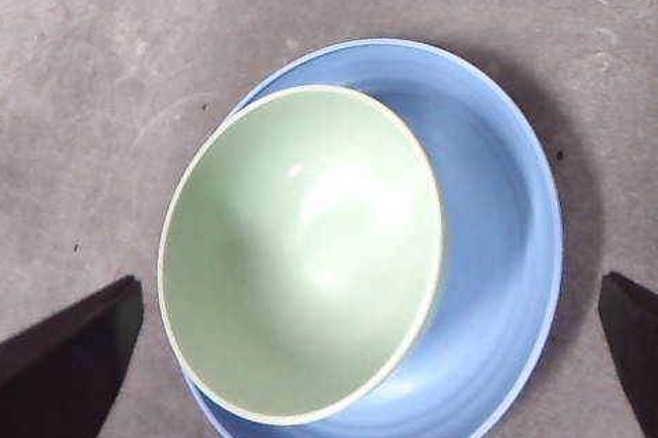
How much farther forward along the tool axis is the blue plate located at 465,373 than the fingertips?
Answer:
105 millimeters
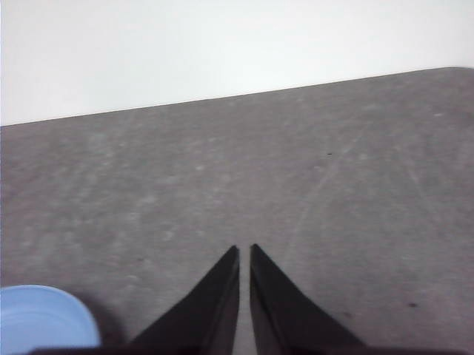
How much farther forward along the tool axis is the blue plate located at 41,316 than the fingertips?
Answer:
124 millimeters
